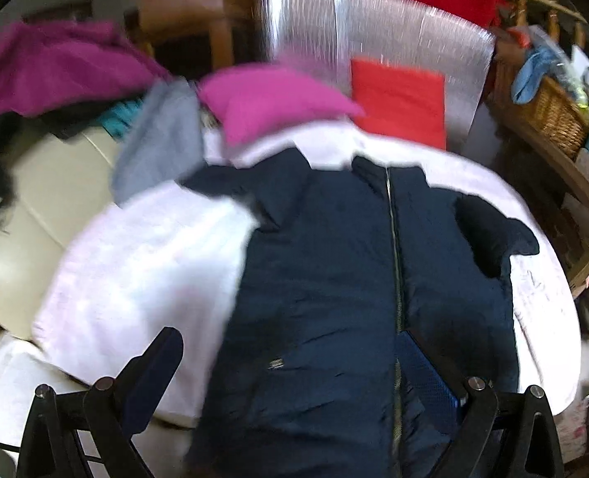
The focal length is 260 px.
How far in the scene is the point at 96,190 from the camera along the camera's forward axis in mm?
455

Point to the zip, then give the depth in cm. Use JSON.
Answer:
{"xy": [394, 241], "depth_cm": 40.7}

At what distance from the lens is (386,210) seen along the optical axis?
459 millimetres

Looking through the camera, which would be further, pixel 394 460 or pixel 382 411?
pixel 382 411

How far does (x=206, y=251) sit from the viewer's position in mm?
392

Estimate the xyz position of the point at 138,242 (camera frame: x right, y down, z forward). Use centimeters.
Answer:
(-29.3, 0.2, 41.3)

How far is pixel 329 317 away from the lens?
0.299 metres

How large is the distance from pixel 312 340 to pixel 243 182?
0.848 feet

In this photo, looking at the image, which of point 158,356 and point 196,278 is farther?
point 196,278

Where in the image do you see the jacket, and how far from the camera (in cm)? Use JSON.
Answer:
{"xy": [329, 303], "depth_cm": 31.3}

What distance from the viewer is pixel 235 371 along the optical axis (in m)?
0.247

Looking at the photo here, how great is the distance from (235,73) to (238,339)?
0.669 metres

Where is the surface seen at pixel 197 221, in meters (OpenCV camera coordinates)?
(-0.177, -0.033, 0.439)

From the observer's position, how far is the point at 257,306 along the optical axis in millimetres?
307

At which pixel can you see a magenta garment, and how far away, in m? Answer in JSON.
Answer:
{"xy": [276, 100], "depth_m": 0.545}

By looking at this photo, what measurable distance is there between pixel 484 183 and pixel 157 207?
90.3 centimetres

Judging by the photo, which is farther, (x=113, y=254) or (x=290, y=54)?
(x=290, y=54)

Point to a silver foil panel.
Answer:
(371, 26)

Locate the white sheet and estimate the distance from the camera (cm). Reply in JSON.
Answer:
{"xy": [143, 270], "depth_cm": 36.4}

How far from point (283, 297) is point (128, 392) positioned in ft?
0.869

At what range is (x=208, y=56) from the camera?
71.2cm

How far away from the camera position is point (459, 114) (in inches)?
32.88
